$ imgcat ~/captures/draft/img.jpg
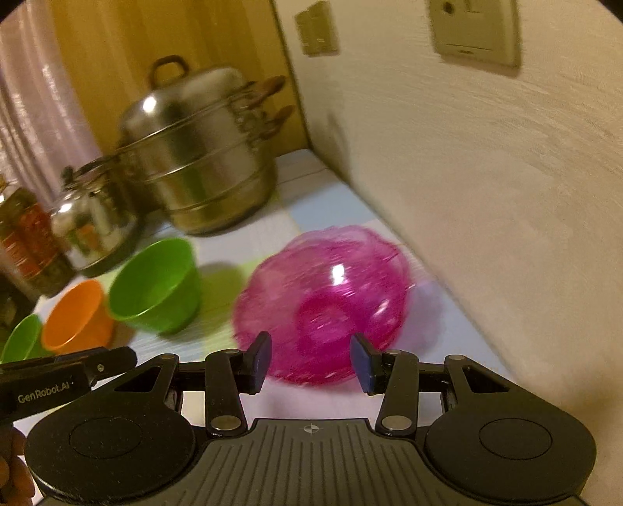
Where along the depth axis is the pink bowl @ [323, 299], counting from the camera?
It's 34.7 cm away.
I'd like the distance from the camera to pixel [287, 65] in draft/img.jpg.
About 58.4 cm from the camera.
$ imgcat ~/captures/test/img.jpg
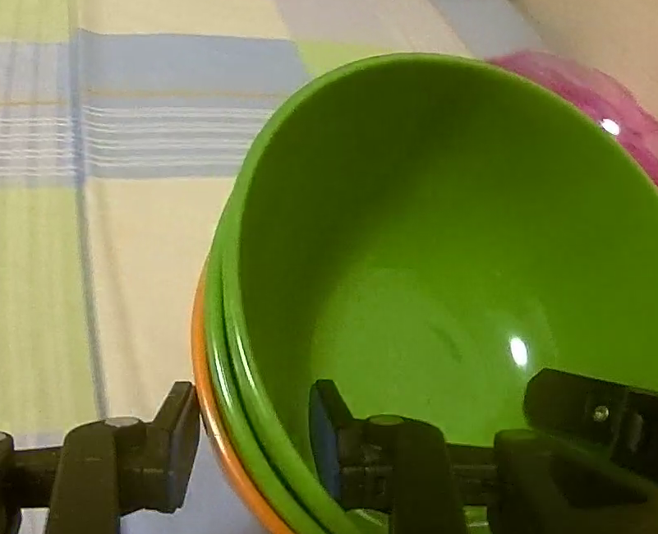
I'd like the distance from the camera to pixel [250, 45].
Close to 44.9 cm.
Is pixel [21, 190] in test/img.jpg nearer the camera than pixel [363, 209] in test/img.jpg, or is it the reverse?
That would be pixel [363, 209] in test/img.jpg.
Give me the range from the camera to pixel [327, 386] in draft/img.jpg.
27.6 cm from the camera.
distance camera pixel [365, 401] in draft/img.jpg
25.4 cm, roughly.
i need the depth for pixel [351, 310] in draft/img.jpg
32.4 cm, roughly.
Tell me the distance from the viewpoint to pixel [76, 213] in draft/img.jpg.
Looks like 47.3 cm.
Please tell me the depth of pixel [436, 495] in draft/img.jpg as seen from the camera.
3.5 cm or so.
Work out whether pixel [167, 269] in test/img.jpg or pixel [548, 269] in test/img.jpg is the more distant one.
Pixel [167, 269] in test/img.jpg, by depth.
